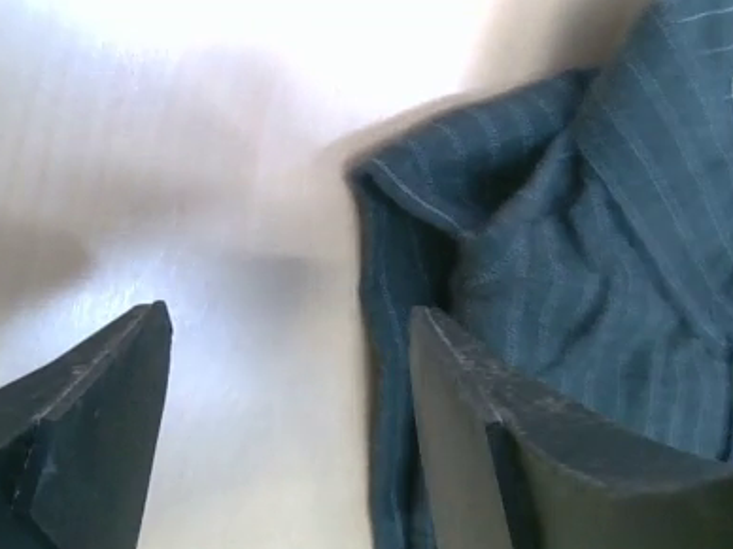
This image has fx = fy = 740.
Operator: If arms enter from the left and right edges of the photo and the nearer arm always does the grasp, should the left arm take the collar?
1) no
2) yes
Robot: 1
Operator: To reach the cloth located at (665, 229) from the image centre, should the gripper move towards or away from the image's right edge?
1) towards
2) away from
Robot: 1
Operator: Is the gripper's horizontal pixel coordinate smaller or larger than the collar's, when x is measured from the left edge of the camera image?
1) larger
2) smaller
Robot: 2
